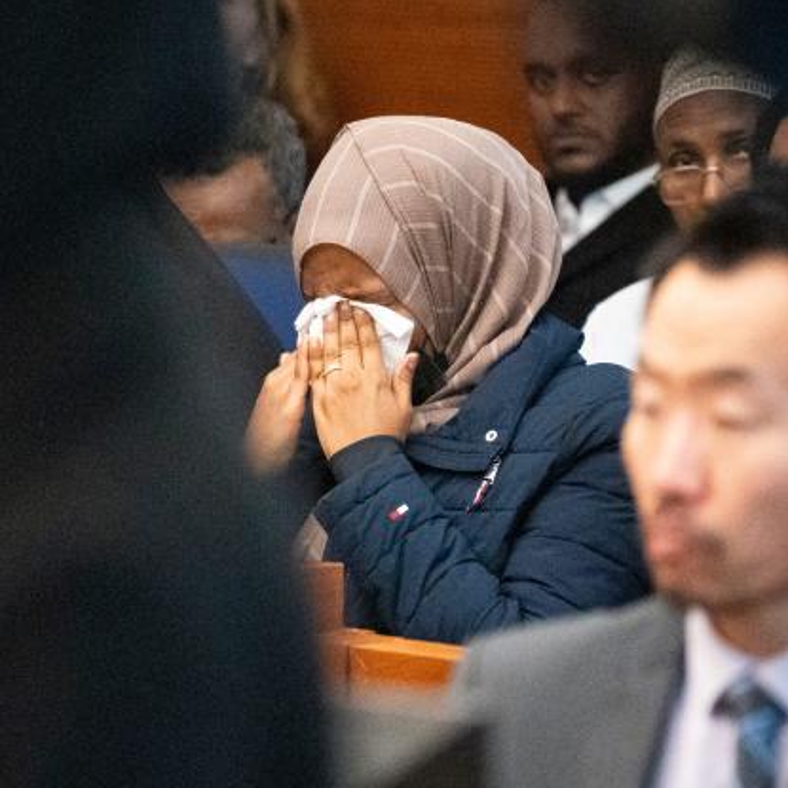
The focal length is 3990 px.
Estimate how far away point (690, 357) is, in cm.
276.4
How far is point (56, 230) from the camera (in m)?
2.073
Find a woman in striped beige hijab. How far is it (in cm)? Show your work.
Position in the image: (460, 407)
Endpoints: (384, 118), (498, 627)
Span in the image = sqrt((498 - 384)**2 + (627 - 118)**2) = 522 px
True span ~ 46.1 cm
Depth = focal length * true span / span in the image = 3990 * 46.1 / 522 = 352.4 cm
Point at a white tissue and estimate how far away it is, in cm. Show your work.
Position in the image: (380, 321)
Endpoints: (299, 314), (409, 337)
Span in the image = sqrt((409 - 299)**2 + (337 - 314)**2) = 112 px
True span ~ 10.3 cm
Depth = focal length * true span / span in the image = 3990 * 10.3 / 112 = 366.9 cm
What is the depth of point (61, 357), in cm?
206.0
